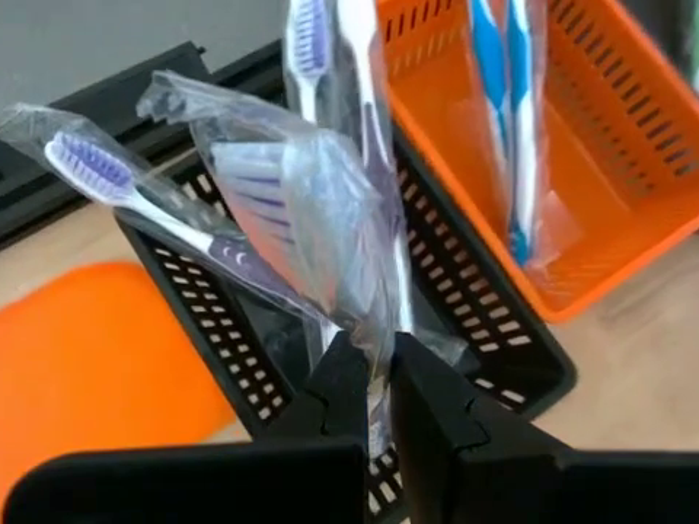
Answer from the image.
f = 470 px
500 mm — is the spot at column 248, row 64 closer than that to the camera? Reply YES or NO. YES
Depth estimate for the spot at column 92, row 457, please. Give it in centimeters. Roughly 3.5 cm.
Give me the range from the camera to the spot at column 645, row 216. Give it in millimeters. Roughly 233 mm.
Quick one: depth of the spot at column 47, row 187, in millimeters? Estimated at 216 mm.
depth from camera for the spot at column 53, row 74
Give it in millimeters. I'd estimate 243 mm.
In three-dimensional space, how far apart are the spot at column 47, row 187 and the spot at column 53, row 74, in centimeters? It's about 7.0 cm.
